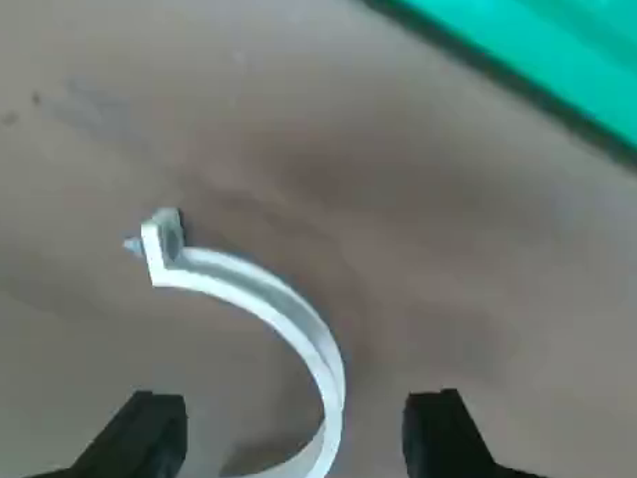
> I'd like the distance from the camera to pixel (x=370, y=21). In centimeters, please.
It's about 16.0 centimeters away.
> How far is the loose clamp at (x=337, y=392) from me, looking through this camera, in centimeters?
About 19.5 centimeters from the camera.
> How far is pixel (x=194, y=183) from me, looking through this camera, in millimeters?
Depth: 186 millimeters.
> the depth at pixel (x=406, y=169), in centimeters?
Close to 17.6 centimeters.
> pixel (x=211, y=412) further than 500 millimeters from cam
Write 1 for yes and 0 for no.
0
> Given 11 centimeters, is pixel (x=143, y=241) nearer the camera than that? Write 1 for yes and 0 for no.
0
